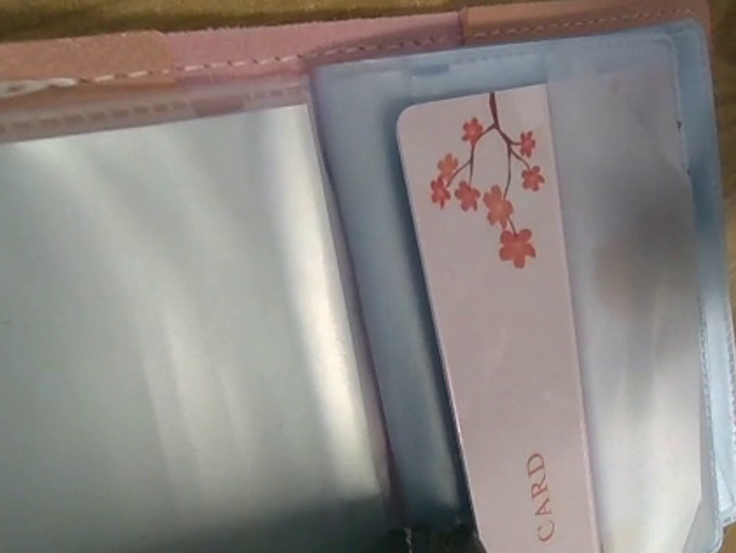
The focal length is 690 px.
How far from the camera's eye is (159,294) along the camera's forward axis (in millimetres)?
73

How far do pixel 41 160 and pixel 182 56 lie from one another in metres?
0.018

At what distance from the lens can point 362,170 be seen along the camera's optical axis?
0.084 metres

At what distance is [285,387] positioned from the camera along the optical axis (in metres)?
0.081

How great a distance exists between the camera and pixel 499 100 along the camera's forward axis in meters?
0.092

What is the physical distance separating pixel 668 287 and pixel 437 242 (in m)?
0.048

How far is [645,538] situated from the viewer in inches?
4.40

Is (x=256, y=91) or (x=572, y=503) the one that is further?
(x=572, y=503)

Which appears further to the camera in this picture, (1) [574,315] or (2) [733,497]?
(2) [733,497]

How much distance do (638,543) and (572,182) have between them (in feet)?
0.205

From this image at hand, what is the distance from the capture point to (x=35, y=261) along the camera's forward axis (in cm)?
6.7

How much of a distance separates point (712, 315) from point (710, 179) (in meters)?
0.024

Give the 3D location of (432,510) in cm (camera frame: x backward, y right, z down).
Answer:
(-9.1, 0.9, 3.2)

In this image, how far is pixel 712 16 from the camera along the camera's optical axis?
133 mm

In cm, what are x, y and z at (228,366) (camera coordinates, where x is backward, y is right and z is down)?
(-7.7, -1.5, 1.0)

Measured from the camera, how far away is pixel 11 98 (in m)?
0.066

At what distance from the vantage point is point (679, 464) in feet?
0.378

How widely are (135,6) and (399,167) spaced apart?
0.108 ft

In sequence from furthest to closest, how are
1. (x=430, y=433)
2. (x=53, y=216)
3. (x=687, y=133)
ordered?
1. (x=687, y=133)
2. (x=430, y=433)
3. (x=53, y=216)

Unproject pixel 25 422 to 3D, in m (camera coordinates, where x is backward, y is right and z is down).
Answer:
(-0.066, -0.032, 0.014)

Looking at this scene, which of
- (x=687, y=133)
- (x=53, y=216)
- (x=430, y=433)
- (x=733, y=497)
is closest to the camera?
(x=53, y=216)

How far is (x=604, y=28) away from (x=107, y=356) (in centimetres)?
9.2

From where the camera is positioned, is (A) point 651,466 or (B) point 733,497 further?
(B) point 733,497
